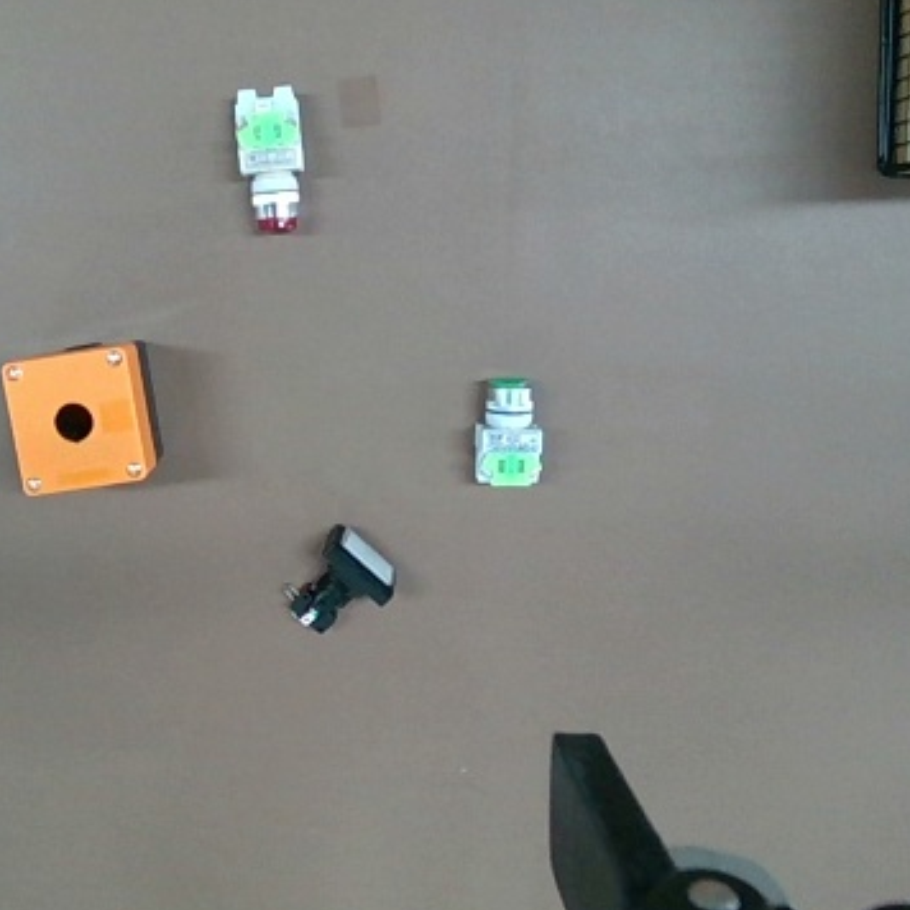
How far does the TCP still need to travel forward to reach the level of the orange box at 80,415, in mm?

about 401 mm

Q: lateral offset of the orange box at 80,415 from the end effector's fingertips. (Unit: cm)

13.1 cm to the left

